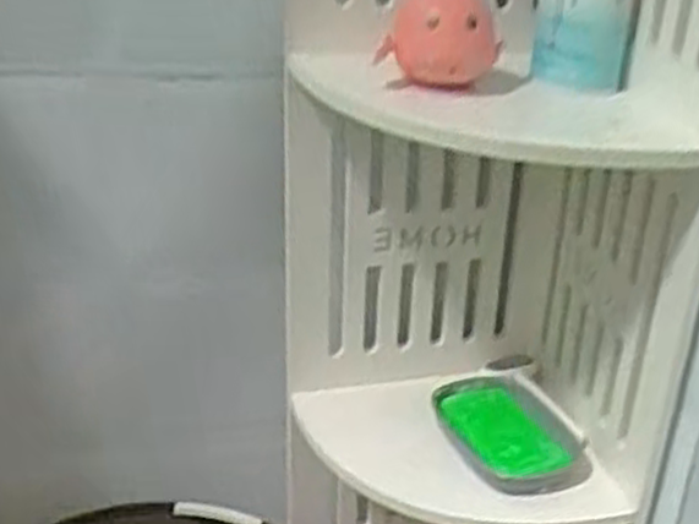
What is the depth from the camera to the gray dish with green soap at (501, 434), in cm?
70.7
